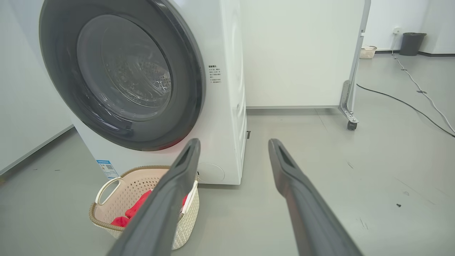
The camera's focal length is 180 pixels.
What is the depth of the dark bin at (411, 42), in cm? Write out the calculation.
True size ≈ 27.5 cm
Edge pixels: (409, 55), (414, 32)
Size in pixels = √((414 − 409)² + (55 − 32)²) = 24 px
Depth = focal length × true size / size in pixels = 180 × 27.5 / 24 = 206.2 cm
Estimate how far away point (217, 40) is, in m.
0.398
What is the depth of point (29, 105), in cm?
93.8
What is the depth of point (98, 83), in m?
0.540
